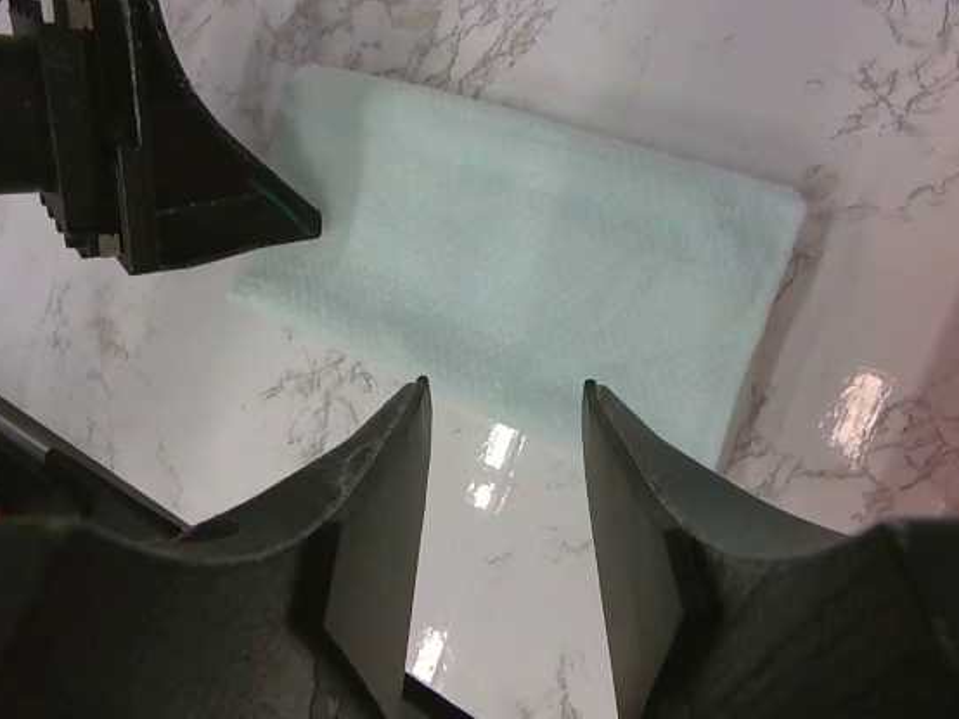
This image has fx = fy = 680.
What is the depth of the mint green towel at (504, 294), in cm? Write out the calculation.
True size: about 13.2 cm
Endpoints: (473, 407), (552, 123)
Size in pixels = sqrt((552 - 473)^2 + (407 - 123)^2) = 295 px
Depth = focal length * true size / size in pixels = 680 * 13.2 / 295 = 30.4 cm
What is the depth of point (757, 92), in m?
0.263
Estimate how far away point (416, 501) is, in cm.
12.3
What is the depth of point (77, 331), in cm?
41.5
